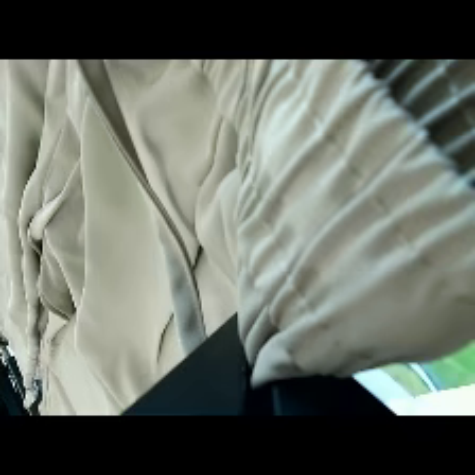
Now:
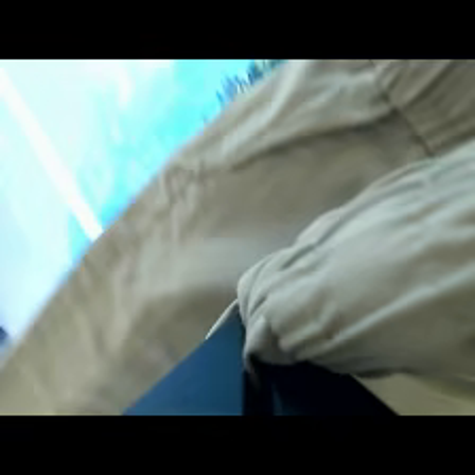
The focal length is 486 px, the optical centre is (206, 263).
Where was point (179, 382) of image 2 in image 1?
on the gripper
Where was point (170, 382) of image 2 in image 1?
on the gripper
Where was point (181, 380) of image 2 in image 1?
on the gripper
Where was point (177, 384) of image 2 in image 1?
on the gripper
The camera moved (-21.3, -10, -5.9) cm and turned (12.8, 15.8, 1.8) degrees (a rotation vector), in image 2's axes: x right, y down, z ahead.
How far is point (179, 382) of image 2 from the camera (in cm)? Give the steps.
In image 1: it moves with the camera, so can't triangulate
Estimated depth ~ 11.5 cm
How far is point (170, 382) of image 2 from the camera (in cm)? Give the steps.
In image 1: it moves with the camera, so can't triangulate
Estimated depth ~ 11.1 cm
